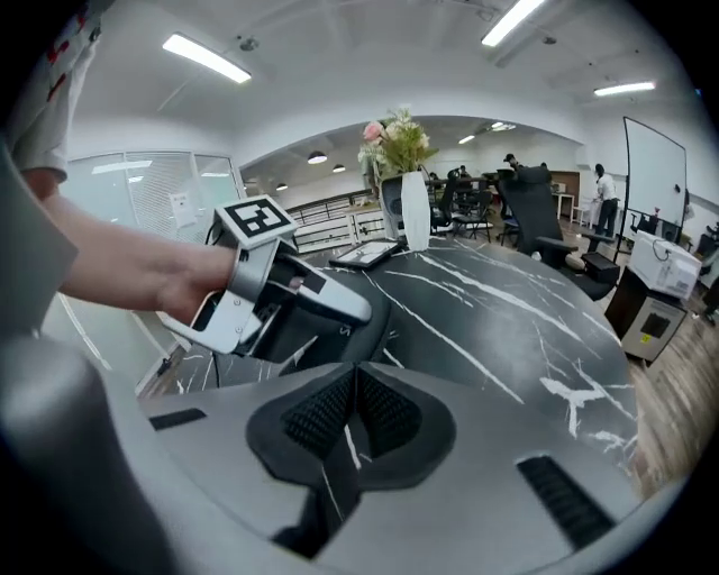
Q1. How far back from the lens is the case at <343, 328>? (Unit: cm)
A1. about 17.9 cm

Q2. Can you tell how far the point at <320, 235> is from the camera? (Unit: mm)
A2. about 3559 mm

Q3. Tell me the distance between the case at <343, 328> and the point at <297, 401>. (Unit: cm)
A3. about 12.0 cm

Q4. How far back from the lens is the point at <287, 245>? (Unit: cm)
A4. about 14.8 cm

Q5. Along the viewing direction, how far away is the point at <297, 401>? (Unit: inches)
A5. about 2.3 in

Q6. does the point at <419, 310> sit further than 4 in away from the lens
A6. yep

